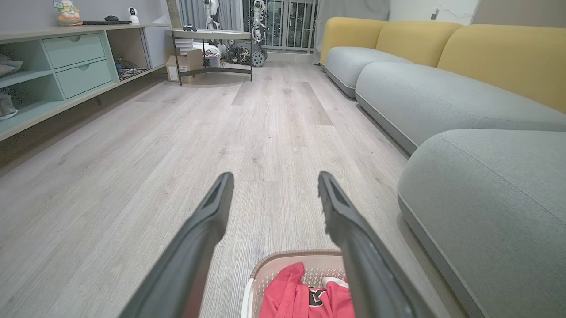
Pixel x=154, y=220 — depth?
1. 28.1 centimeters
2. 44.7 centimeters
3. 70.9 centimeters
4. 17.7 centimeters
3.
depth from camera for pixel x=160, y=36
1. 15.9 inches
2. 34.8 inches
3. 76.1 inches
3.
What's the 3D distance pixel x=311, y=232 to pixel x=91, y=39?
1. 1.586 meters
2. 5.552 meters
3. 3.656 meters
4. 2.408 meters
1.
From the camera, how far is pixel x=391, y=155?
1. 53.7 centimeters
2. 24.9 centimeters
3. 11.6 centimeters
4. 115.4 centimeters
4.
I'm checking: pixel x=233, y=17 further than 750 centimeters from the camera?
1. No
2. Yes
1.
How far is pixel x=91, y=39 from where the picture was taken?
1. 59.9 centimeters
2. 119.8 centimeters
2.
